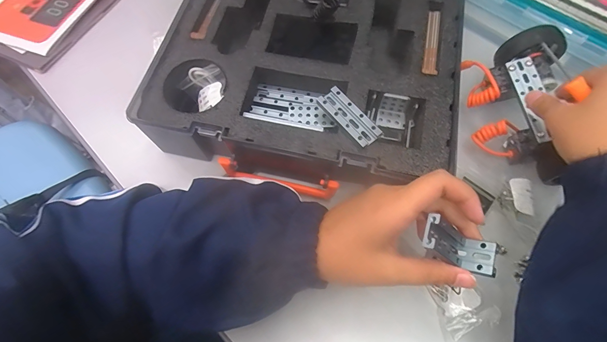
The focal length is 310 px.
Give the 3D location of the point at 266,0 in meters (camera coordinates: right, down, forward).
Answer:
(-0.042, -0.190, 0.347)

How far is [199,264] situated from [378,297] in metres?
0.165

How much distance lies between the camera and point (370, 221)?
0.220 metres

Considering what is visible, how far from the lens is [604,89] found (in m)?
0.228

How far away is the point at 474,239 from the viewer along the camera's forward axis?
0.235 metres

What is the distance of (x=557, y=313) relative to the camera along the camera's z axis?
192 millimetres

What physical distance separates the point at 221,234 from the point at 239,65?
0.579ft

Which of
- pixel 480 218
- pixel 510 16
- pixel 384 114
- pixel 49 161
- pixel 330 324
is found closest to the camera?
pixel 480 218

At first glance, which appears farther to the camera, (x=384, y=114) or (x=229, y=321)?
(x=384, y=114)

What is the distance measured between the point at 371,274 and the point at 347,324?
3.44 inches

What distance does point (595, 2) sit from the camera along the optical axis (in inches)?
16.46

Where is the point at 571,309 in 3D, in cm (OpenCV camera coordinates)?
(15.6, 8.1, 18.6)

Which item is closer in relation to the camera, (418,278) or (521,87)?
(418,278)

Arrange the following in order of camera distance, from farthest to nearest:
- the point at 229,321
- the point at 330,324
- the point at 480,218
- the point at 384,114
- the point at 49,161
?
the point at 49,161 → the point at 384,114 → the point at 330,324 → the point at 229,321 → the point at 480,218

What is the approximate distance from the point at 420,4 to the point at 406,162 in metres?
0.188

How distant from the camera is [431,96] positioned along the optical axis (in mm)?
296

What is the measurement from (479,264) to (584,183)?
85 mm

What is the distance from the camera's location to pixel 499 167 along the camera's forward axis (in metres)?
0.352

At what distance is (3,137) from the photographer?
2.212ft

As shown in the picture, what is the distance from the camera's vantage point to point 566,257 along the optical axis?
198mm

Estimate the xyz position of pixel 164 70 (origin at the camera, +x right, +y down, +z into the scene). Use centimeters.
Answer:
(-14.4, -10.4, 32.0)

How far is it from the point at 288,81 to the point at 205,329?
9.62 inches

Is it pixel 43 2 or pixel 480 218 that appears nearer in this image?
pixel 480 218
